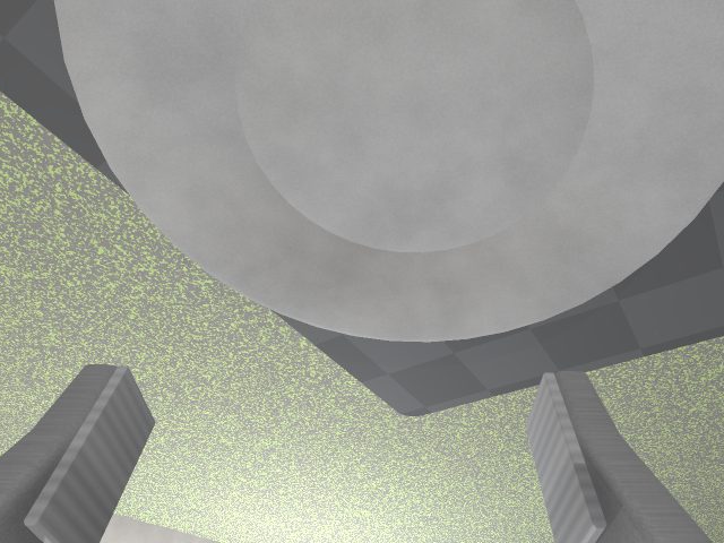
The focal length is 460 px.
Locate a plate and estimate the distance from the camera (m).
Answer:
(421, 144), 0.196 m

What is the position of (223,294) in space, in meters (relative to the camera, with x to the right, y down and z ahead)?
(-0.083, 0.014, 0.287)

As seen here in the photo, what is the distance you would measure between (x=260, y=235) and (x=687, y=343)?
0.266 m

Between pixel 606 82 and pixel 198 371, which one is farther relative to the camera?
pixel 198 371

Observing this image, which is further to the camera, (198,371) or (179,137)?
(198,371)

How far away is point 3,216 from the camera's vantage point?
259 mm

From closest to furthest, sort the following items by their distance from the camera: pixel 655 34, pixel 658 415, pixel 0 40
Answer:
pixel 655 34
pixel 0 40
pixel 658 415

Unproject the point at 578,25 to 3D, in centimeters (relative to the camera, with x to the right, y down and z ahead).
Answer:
(7.6, -8.7, 15.6)

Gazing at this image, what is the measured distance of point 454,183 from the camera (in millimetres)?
208

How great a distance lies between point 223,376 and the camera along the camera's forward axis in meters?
0.354

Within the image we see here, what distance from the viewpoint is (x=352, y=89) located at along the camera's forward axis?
0.183m

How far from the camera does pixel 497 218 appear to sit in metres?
0.219

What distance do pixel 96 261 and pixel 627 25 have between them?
0.284 metres

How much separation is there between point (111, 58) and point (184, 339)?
0.199 meters

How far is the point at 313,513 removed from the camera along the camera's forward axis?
0.561m

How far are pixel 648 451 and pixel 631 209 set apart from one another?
0.294 meters

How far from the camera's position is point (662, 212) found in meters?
0.188

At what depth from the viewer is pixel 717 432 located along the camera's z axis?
34.9cm
